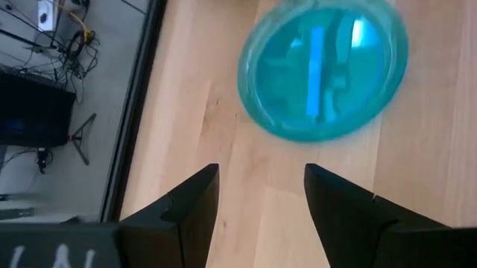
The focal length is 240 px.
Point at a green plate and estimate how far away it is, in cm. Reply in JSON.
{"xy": [323, 59], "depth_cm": 23.6}
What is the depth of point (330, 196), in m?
0.082
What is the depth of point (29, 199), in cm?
233.6
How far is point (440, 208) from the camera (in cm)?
17.7
